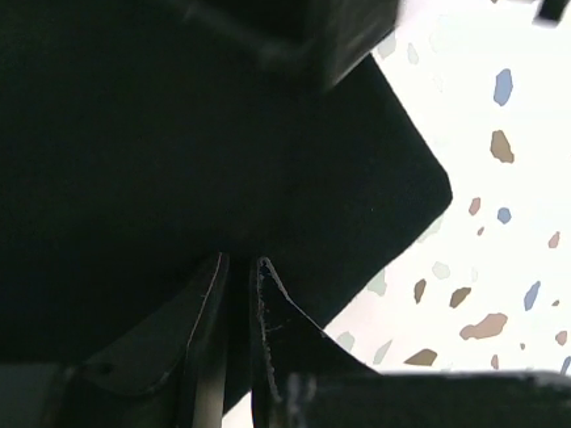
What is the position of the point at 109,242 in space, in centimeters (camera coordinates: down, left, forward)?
(0.7, 4.7, 13.5)

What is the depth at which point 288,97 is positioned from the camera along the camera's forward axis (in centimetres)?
15.3

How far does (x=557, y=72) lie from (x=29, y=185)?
0.226 metres

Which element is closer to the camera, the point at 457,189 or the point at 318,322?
the point at 318,322

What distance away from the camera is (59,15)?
0.382ft

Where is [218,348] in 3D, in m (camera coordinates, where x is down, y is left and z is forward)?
(0.033, 0.016, 0.127)

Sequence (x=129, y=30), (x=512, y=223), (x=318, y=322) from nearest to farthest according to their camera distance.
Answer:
(x=129, y=30) → (x=318, y=322) → (x=512, y=223)

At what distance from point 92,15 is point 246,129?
5.1 cm

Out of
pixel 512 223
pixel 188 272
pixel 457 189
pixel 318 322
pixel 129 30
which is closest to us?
pixel 129 30

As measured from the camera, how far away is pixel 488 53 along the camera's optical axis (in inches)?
8.24

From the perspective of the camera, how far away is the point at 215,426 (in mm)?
127

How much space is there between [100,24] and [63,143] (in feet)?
0.102

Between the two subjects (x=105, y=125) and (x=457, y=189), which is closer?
(x=105, y=125)

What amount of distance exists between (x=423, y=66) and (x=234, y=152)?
0.089 metres

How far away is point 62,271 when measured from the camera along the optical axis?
131mm

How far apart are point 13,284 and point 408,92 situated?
0.479ft

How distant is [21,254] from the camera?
0.126 metres

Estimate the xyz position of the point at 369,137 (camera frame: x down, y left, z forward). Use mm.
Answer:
(-26, -28, 173)

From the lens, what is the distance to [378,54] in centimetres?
18.2

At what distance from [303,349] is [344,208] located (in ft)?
0.312

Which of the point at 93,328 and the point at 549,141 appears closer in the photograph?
the point at 93,328

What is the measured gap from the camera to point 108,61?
0.125 metres

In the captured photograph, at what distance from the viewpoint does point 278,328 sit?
0.092 m
